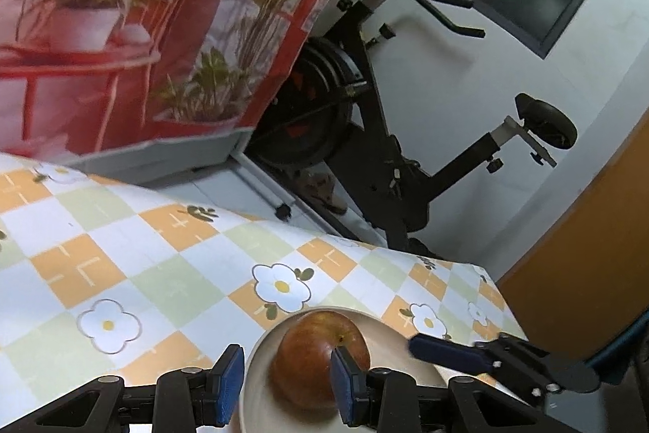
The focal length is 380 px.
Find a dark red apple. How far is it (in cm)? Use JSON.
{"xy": [300, 364], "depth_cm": 22.2}
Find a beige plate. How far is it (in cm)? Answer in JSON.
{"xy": [275, 431], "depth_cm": 22.6}
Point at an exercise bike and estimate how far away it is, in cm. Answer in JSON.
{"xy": [306, 127], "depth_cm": 121.4}
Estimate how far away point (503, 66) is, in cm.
102.0
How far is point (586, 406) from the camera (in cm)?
15.5
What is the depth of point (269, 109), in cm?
124.5
